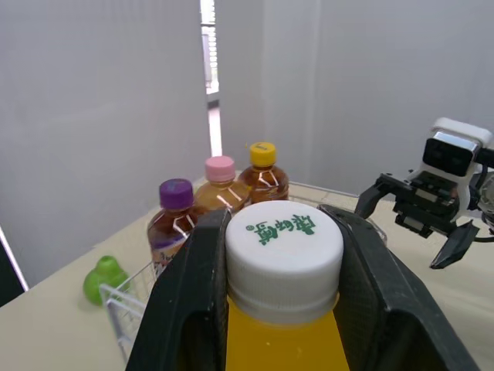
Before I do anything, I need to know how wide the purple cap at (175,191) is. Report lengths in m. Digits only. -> 0.029
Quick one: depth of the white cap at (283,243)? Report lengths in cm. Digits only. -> 7.6
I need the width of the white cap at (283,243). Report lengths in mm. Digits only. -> 28
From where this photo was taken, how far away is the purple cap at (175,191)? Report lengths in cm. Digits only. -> 26.7
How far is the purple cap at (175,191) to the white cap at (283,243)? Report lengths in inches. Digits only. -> 8.1
